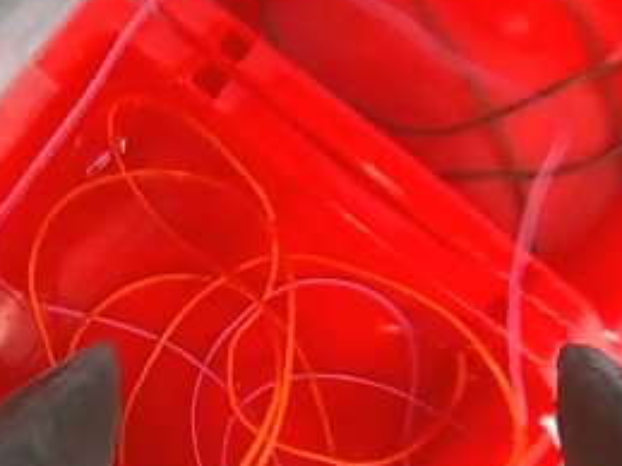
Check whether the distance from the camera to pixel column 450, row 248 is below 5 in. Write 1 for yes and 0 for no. 0
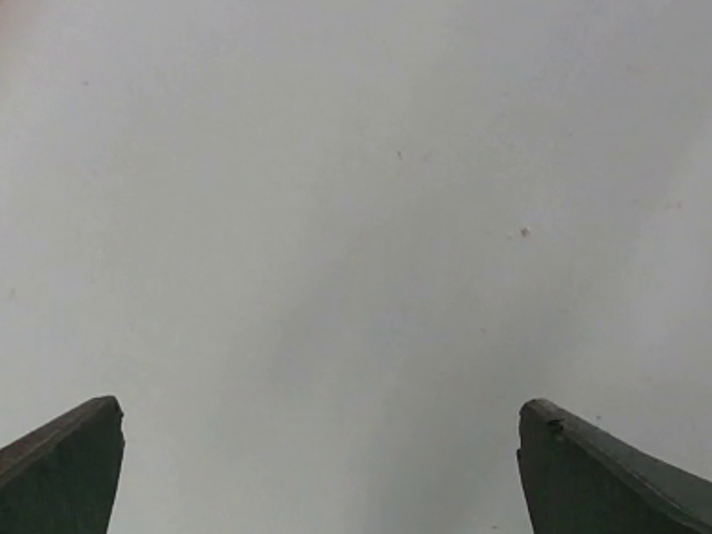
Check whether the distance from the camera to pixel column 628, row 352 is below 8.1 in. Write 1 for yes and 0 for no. 0
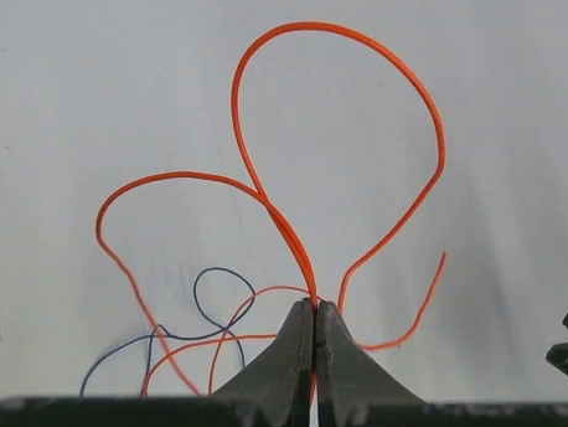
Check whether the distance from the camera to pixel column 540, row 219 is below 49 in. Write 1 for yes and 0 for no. 1
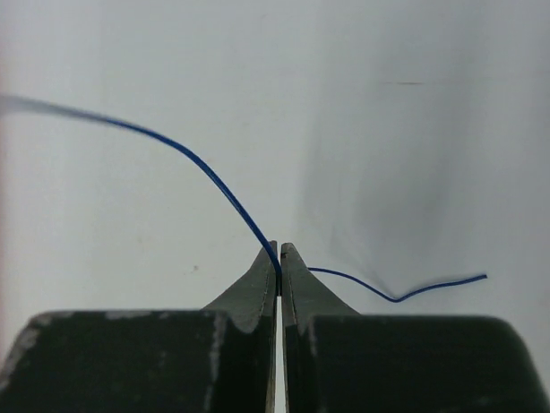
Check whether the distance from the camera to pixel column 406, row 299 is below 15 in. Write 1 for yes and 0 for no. 1
